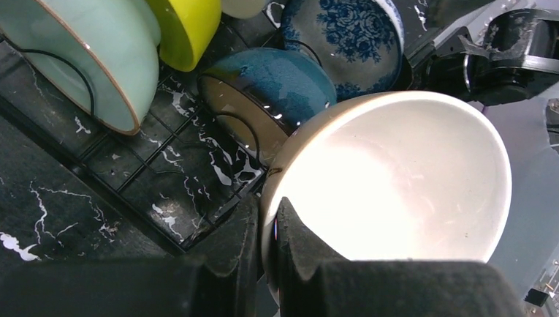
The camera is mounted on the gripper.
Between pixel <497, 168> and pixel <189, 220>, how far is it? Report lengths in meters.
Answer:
0.244 metres
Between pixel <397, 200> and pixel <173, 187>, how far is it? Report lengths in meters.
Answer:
0.198 metres
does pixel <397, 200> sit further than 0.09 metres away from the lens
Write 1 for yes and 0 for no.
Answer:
1
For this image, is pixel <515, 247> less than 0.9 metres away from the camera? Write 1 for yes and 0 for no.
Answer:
1
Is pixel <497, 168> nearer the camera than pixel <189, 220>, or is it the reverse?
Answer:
pixel <497, 168>
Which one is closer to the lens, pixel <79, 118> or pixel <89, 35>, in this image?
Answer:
pixel <89, 35>
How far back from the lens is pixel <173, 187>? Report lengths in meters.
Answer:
0.287 metres
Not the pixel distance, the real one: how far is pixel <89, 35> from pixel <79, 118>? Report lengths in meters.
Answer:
0.125 metres
